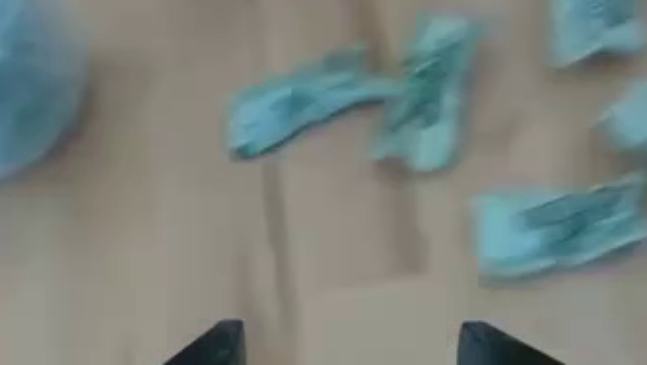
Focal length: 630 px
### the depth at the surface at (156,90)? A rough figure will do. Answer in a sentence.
That's 9 inches.

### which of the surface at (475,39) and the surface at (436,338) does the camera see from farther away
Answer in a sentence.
The surface at (475,39) is the more distant one.

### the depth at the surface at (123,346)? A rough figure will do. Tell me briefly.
About 8 inches.

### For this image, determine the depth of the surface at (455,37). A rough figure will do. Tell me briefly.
8 inches or so.

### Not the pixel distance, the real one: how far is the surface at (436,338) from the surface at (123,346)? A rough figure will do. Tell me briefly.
Just about 4 inches.

